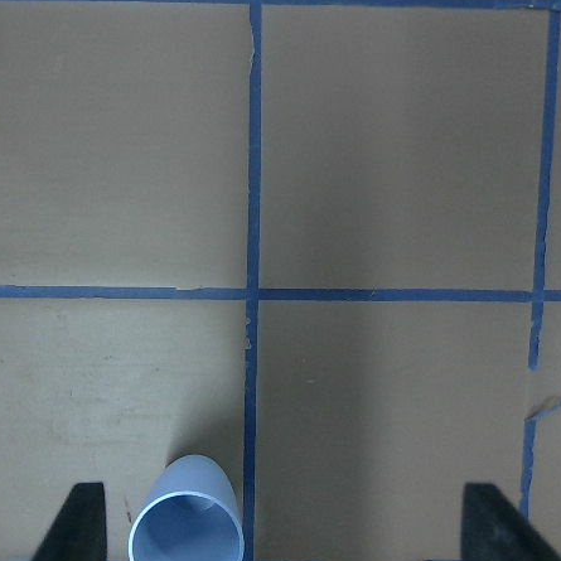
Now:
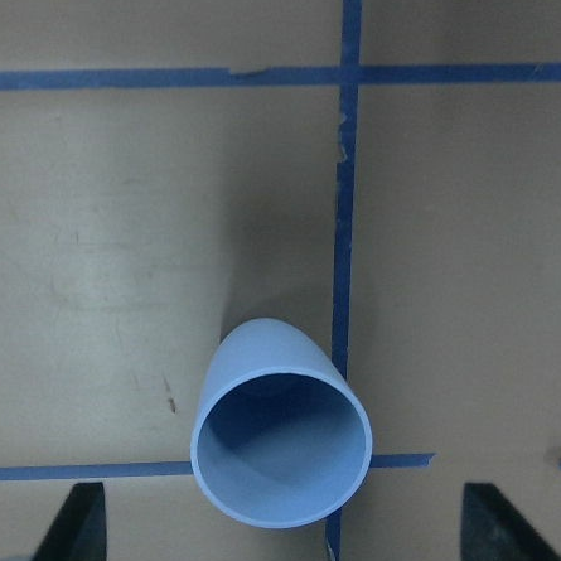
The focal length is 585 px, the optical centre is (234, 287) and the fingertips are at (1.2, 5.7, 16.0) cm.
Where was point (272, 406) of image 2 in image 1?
[191, 519]
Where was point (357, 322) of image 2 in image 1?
[261, 460]
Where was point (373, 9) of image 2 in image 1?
[267, 253]
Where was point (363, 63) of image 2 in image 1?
[261, 287]
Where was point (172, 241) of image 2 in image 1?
[134, 398]
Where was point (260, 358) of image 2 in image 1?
[180, 483]
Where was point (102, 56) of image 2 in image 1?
[95, 278]
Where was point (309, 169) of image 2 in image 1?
[226, 353]
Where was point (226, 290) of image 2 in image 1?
[169, 434]
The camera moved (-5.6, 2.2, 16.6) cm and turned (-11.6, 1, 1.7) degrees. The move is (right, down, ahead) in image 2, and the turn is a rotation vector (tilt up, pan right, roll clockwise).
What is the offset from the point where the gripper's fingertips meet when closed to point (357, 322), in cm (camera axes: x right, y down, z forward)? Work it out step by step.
In image 1: (261, 460)
Lens distortion: small
Without the rotation = (261, 460) rotated by (11.6, -1, -1.7) degrees = (253, 336)
Parallax in x = 253 − 357 = -104 px
Pixels from centre = 253 − 234 = 19 px
Depth = (focal length × move right − pixels from centre × move ahead) ÷ parallax = (585 × (-5.6) − 19 × 16.6) ÷ (-104) = (-3276 − 315.4) ÷ (-104) = -3591.4 ÷ (-104) = 34.5 cm
Right of the camera = (x − centre x) × depth ÷ focal length = (357 − 234) × 34.5 ÷ 585 = 7.3 cm
Down from the camera = (y − centre y) × depth ÷ focal length = (322 − 287) × 34.5 ÷ 585 = 2.1 cm
From the fingertips = (right, down, depth) − fingertips = (7.3, 2.1, 34.5) − (1.2, 5.7, 16.0) = (6.1, -3.6, 18.5) cm
Between the fingers? no
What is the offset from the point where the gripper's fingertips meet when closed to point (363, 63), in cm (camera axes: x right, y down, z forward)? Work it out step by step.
In image 1: (261, 287)
Lens distortion: small
Without the rotation = (261, 287) rotated by (11.6, -1, -1.7) degrees = (249, 166)
Parallax in x = 249 − 363 = -114 px
Pixels from centre = 249 − 234 = 15 px
Depth = (focal length × move right − pixels from centre × move ahead) ÷ parallax = (585 × (-5.6) − 15 × 16.6) ÷ (-114) = (-3276 − 249) ÷ (-114) = -3525 ÷ (-114) = 30.9 cm
Right of the camera = (x − centre x) × depth ÷ focal length = (363 − 234) × 30.9 ÷ 585 = 6.8 cm
Down from the camera = (y − centre y) × depth ÷ focal length = (63 − 287) × 30.9 ÷ 585 = -11.8 cm
From the fingertips = (right, down, depth) − fingertips = (6.8, -11.8, 30.9) − (1.2, 5.7, 16.0) = (5.6, -17.5, 14.9) cm
Between the fingers? no
